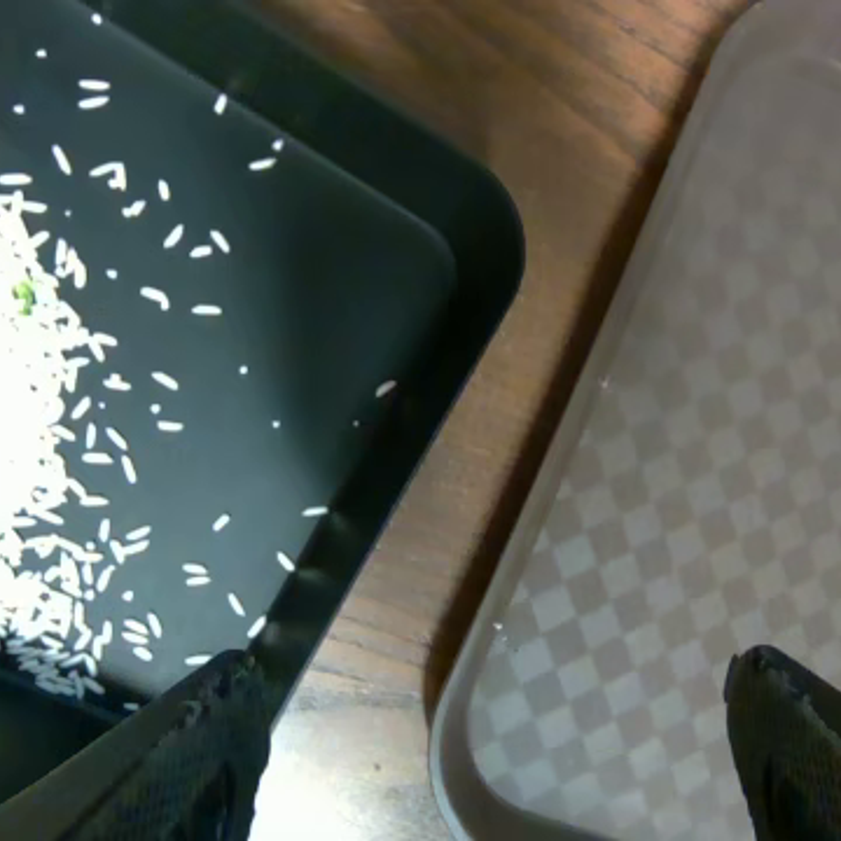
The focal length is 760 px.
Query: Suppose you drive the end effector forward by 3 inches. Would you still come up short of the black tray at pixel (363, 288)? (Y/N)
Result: Y
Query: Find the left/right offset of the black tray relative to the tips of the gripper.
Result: 1.5 inches to the left
